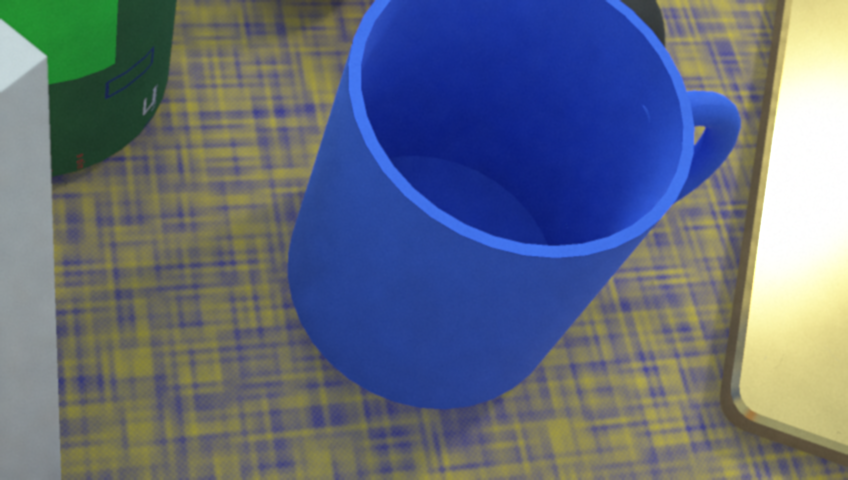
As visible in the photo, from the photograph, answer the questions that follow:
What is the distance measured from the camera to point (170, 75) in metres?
0.41

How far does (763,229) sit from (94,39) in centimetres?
22.8

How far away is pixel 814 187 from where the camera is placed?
0.44 meters

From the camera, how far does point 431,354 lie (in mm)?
344

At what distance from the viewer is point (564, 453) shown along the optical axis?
15.05 inches

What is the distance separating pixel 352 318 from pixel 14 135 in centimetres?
20.0

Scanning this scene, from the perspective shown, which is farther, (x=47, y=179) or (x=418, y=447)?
(x=418, y=447)

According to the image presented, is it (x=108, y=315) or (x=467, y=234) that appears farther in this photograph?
(x=108, y=315)

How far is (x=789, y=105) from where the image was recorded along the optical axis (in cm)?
45.4

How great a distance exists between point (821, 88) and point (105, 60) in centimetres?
26.2

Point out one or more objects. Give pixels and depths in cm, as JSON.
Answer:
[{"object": "mug", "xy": [501, 162], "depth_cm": 40.8}]

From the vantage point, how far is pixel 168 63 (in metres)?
0.39

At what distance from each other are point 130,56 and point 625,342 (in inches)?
7.01

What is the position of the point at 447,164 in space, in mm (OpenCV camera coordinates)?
(8, -25, 416)

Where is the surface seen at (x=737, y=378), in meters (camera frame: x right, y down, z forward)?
(0.099, 0.044, 0.396)

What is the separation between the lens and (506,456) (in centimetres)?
37.7

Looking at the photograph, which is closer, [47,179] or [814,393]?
[47,179]

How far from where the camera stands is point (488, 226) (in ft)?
1.34
